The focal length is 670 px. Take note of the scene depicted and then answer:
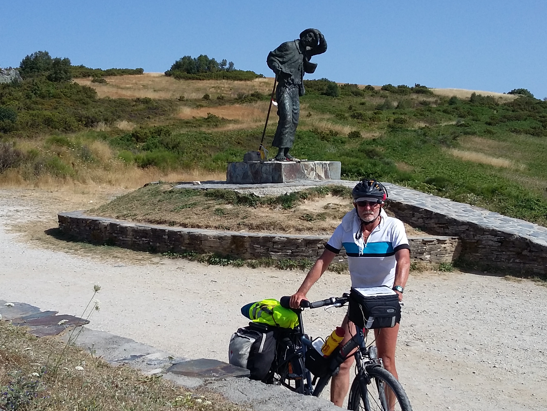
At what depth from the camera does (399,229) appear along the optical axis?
12.7ft

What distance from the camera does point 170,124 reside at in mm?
33332

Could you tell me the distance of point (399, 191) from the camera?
12.3 meters

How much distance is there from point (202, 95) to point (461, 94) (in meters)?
23.2

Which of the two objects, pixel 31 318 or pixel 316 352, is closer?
pixel 316 352

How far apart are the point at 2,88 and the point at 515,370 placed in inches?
1647

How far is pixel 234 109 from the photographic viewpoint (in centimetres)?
3999

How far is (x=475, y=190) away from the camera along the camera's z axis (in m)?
14.2

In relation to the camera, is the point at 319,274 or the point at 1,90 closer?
the point at 319,274

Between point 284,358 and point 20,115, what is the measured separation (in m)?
32.0

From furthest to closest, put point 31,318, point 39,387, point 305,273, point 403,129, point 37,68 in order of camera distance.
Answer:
point 37,68
point 403,129
point 305,273
point 31,318
point 39,387

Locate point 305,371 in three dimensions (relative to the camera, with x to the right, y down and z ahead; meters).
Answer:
(0.18, 0.96, 3.85)

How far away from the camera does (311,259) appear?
372 inches

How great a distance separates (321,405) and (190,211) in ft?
26.7

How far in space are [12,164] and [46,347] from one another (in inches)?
674

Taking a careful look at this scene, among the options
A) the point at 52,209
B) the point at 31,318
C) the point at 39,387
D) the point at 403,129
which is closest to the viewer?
the point at 39,387

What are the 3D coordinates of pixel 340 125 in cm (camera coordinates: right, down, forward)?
(327, -388, 3239)

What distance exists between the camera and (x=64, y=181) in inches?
771

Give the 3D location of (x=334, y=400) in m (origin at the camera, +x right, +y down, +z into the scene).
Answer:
(0.35, 1.11, 3.81)

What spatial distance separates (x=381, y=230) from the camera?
3.87 metres

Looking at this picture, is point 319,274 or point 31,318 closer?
point 319,274

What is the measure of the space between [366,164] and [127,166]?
858 centimetres

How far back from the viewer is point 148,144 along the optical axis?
25476mm
